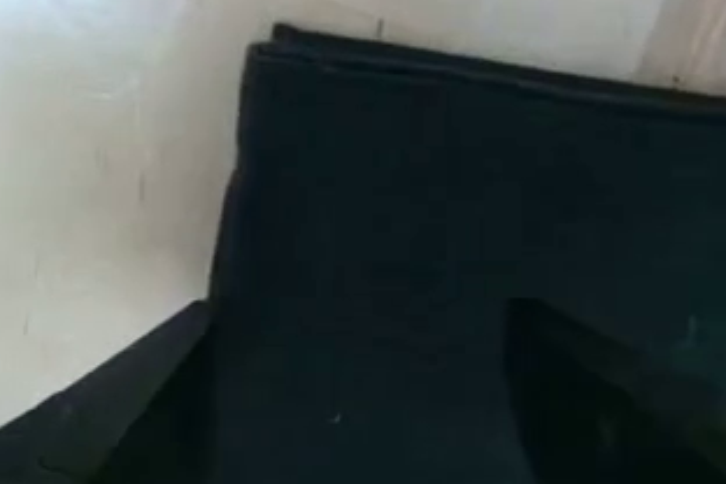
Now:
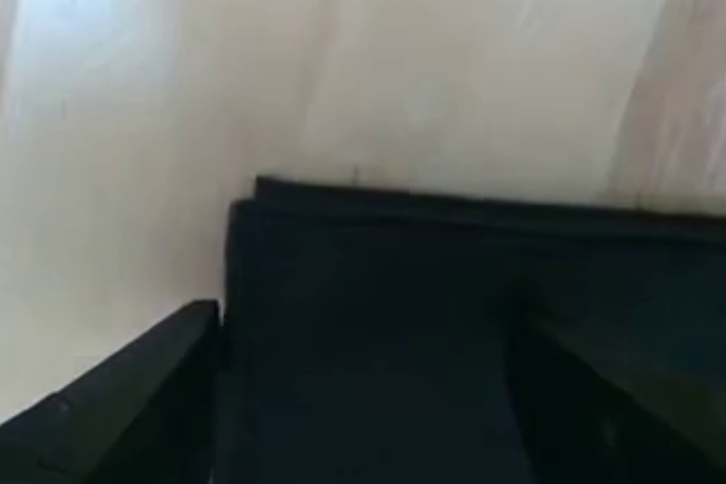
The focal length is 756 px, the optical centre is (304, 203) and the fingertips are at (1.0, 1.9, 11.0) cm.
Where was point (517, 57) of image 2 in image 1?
out of view
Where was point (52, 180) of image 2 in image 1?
[56, 13]
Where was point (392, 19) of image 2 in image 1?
out of view
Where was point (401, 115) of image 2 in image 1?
out of view
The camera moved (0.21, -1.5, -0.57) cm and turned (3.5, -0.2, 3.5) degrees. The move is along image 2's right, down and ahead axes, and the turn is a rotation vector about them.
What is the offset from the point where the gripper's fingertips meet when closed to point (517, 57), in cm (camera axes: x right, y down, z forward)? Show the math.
In image 1: out of view, so can't triangulate
Depth ≈ 11.5 cm
Right of the camera = (x − centre x) × depth ÷ focal length = (517 − 304) × 11.5 ÷ 756 = 3.2 cm
Down from the camera = (y − centre y) × depth ÷ focal length = (57 − 203) × 11.5 ÷ 756 = -2.2 cm
From the fingertips = (right, down, depth) − fingertips = (3.2, -2.2, 11.5) − (1.0, 1.9, 11.0) = (2.2, -4.1, 0.5) cm
If I closed now, would that point be between the fingertips? no
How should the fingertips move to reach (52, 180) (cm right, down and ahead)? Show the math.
In image 1: (56, 13)
Lens distortion: small
Corrected for the turn = (56, 13) rotated by (-3.5, 0.2, -3.5) degrees = (52, 77)
Disparity in y = 77 − 180 = -103 px
Pixels from centre = 77 − 203 = -126 px
Depth = (focal length × move down − pixels from centre × move ahead) ÷ disparity = (756 × (-1.5) − (-126) × (-0.57)) ÷ (-103) = (-1134 − 71.82) ÷ (-103) = -1205.82 ÷ (-103) = 11.7 cm
Right of the camera = (x − centre x) × depth ÷ focal length = (52 − 304) × 11.7 ÷ 756 = -3.9 cm
Down from the camera = (y − centre y) × depth ÷ focal length = (180 − 203) × 11.7 ÷ 756 = -0.4 cm
From the fingertips = (right, down, depth) − fingertips = (-3.9, -0.4, 11.7) − (1.0, 1.9, 11.0) = (-4.9, -2.3, 0.7) cm
If I closed now, would that point be between the fingertips? no
